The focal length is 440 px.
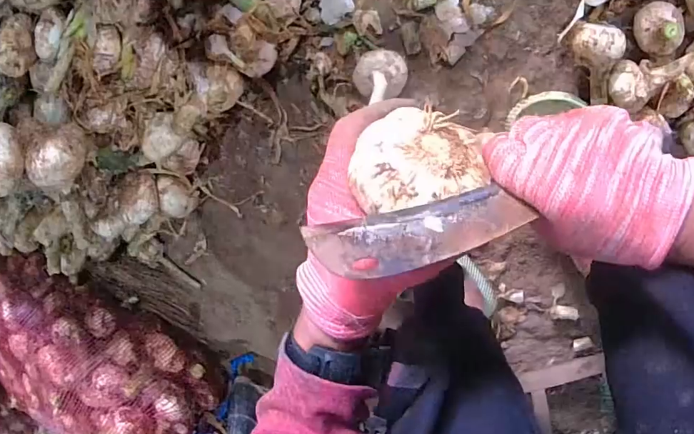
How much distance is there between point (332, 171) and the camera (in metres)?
0.225

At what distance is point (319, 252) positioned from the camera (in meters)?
0.172

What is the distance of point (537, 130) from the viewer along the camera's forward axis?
0.632ft

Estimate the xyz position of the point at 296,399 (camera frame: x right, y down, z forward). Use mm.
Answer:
(-34, 106, 241)

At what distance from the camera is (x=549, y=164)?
0.178 meters

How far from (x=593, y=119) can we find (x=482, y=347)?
19.1 centimetres

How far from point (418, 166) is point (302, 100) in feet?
0.914

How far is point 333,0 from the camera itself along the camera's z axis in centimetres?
38.1

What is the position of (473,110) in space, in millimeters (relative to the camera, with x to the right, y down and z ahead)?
(123, -105, 409)

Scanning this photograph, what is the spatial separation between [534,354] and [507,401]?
32.8cm

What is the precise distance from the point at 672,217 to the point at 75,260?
0.602m

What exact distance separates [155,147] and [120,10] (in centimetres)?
13.7

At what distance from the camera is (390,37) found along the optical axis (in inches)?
15.45

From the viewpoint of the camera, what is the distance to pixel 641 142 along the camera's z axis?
17.4 centimetres

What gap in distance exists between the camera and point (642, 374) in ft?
0.649

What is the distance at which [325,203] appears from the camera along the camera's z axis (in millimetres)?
226

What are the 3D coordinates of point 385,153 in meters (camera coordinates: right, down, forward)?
(0.017, -0.029, 0.196)
